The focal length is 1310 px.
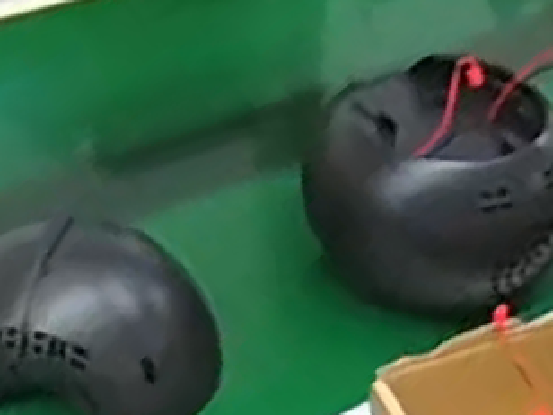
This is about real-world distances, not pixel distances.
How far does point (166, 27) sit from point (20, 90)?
12.4 cm

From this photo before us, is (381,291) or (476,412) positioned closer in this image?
(476,412)

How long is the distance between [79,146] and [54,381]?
1.648ft

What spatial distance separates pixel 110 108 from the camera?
1.02 m

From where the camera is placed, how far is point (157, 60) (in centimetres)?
99.8

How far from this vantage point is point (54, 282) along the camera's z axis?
57.4cm

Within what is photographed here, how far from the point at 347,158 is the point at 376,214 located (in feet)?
0.13

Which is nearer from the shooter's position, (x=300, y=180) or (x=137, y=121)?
(x=300, y=180)

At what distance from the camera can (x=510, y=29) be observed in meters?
1.21

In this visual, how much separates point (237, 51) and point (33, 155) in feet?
0.60

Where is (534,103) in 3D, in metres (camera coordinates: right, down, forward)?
(0.128, -0.052, 0.645)

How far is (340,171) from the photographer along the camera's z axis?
655mm

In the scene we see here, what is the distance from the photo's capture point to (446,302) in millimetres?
636

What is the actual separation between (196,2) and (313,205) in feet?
1.13

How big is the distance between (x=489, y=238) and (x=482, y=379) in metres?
0.09

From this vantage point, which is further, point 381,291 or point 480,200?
point 381,291

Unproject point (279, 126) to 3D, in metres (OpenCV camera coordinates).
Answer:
(0.003, -0.063, 1.030)

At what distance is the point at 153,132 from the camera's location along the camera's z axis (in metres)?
1.03

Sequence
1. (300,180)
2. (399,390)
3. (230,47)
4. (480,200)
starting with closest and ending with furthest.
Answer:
1. (399,390)
2. (480,200)
3. (300,180)
4. (230,47)

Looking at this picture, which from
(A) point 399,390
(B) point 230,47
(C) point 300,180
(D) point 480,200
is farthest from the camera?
(B) point 230,47

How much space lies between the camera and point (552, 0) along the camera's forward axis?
1.40 metres

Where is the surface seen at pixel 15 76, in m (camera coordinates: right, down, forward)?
(-0.195, -0.098, 1.004)

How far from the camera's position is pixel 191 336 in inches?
23.31
